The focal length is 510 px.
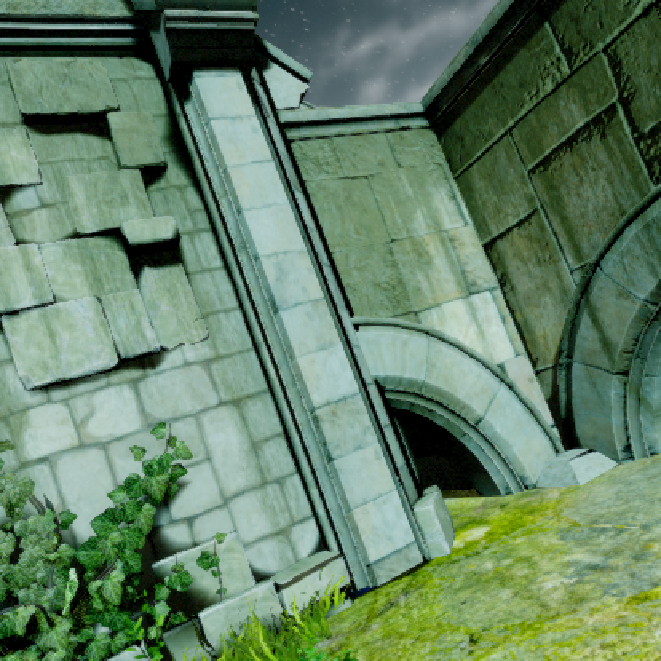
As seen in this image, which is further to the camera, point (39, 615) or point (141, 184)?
point (141, 184)

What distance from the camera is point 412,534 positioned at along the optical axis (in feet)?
14.1

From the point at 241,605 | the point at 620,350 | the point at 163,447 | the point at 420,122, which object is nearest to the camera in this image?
the point at 241,605

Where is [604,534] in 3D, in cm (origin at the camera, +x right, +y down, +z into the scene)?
(202, 151, 373)

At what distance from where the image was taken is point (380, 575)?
13.3 feet

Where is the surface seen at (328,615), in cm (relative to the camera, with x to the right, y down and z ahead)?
(-2, 229, 392)

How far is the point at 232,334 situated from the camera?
15.1 feet

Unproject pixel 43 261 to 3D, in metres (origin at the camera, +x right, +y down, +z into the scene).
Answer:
(-2.33, -0.55, 4.12)

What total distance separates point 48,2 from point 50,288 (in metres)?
2.64

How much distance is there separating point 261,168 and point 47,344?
240cm

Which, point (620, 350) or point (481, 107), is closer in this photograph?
point (620, 350)

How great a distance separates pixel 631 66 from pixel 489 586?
14.7 feet

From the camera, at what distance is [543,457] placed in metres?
5.77

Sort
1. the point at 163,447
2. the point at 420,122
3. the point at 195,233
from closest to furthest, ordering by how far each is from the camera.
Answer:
the point at 163,447 < the point at 195,233 < the point at 420,122

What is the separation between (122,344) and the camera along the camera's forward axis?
4.05 m

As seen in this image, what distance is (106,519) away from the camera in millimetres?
3614

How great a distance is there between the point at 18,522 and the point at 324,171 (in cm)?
454

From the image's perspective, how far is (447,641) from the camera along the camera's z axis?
9.68 ft

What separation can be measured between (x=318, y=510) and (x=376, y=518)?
1.60 feet

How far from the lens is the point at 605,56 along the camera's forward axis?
15.9 ft

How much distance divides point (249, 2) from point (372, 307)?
306 cm

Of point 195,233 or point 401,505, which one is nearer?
point 401,505

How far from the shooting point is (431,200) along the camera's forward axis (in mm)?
6463
